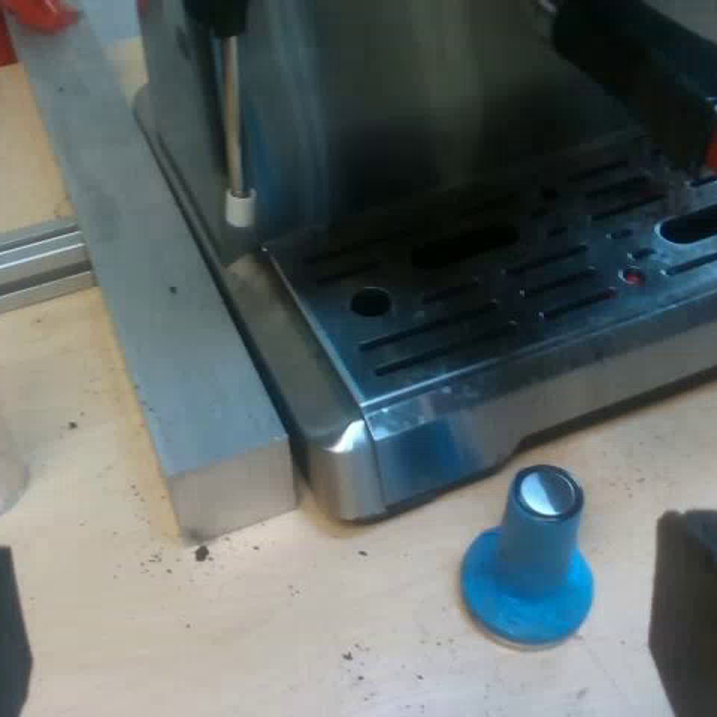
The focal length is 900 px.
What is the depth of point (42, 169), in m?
0.579
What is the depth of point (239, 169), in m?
0.391
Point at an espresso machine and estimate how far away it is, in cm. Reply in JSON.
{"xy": [442, 105], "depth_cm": 42.0}
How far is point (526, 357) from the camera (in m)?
0.374
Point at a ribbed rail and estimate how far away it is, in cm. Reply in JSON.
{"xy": [9, 262], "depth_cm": 47.9}
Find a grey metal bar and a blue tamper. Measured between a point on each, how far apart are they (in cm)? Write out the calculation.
Grey metal bar: pixel (151, 284), depth ≈ 42.5 cm
Blue tamper: pixel (529, 562), depth ≈ 32.4 cm
Offset in the image plane ≈ 18.8 cm
Depth offset = 42.5 - 32.4 = 10.1 cm
Total distance = √(offset in the image plane² + depth offset²) = √(18.8² + 10.1²) = 21.3 cm
